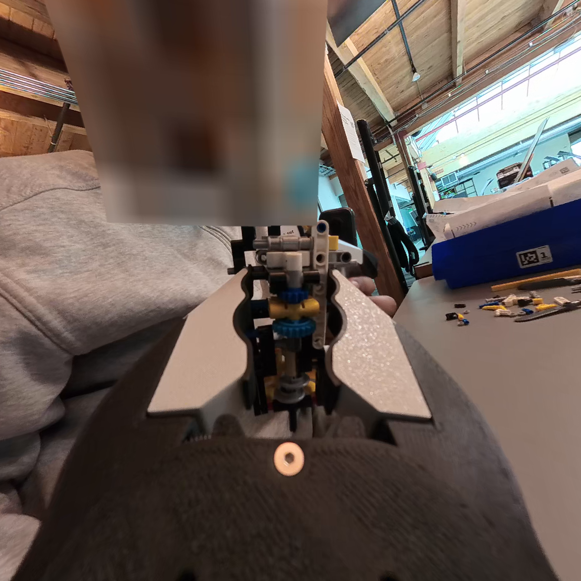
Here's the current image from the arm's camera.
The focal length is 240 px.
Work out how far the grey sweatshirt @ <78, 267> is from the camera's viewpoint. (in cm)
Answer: Around 18.9 centimetres.
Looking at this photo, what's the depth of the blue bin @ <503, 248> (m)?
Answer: Around 0.438 metres.
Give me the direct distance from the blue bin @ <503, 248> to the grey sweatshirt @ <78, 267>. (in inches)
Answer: My estimate is 23.7 inches.
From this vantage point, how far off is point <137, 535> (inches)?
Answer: Point <137, 535> sits about 1.6 inches away.
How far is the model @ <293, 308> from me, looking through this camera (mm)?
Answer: Its depth is about 121 millimetres.
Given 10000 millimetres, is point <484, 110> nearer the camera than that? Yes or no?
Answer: Yes.
